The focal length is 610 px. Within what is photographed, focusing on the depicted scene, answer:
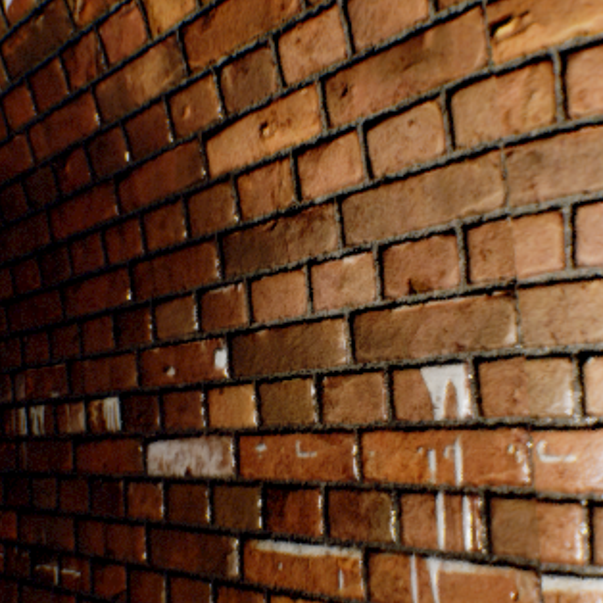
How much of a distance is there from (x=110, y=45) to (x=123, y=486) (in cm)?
91

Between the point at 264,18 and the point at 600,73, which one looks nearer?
the point at 600,73

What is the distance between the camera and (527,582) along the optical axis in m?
0.77

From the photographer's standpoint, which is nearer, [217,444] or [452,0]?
[452,0]

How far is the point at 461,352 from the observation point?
33.9 inches

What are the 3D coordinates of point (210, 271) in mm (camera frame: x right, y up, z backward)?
(-174, 51, -1184)

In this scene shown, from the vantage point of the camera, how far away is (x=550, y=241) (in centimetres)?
80

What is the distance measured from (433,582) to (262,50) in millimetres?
885

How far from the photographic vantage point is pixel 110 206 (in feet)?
4.47

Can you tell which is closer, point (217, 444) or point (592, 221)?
point (592, 221)

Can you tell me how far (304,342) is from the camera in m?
1.03

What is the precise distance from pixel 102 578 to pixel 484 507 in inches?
36.8

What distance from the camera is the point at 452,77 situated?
0.89 m

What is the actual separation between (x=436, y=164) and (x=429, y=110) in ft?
0.25

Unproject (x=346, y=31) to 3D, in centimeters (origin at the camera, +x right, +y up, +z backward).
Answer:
(7, 40, -98)

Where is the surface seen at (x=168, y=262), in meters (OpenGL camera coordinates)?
(-0.27, 0.07, -1.26)

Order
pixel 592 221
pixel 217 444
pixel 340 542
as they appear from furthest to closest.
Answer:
1. pixel 217 444
2. pixel 340 542
3. pixel 592 221

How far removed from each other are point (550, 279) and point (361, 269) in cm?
28

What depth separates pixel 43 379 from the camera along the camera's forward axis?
154 cm

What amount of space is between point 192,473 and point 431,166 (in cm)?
72

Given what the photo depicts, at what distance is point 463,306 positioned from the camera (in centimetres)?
86

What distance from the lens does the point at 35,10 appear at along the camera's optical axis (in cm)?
139

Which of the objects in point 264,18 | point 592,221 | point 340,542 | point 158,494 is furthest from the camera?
point 158,494
